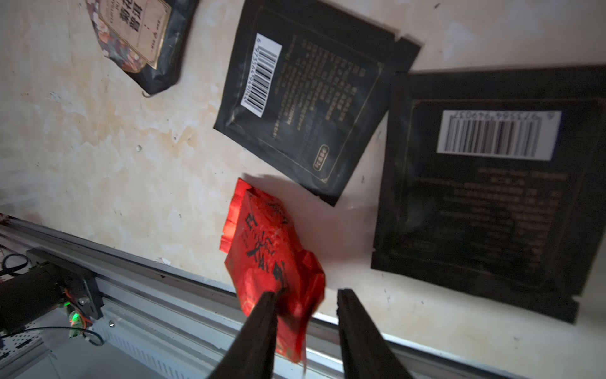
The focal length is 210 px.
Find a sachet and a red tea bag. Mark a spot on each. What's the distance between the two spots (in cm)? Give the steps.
Sachet: pixel (491, 196), depth ~ 8.8 cm
Red tea bag: pixel (269, 249), depth ~ 10.1 cm
Offset in the image plane ~ 9.8 cm
Depth offset = 10.1 - 8.8 = 1.3 cm
Distance = sqrt(offset in the image plane**2 + depth offset**2) = sqrt(9.8**2 + 1.3**2) = 9.9 cm
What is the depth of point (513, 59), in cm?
8.0
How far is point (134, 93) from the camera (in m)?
0.170
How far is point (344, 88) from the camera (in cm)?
10.3
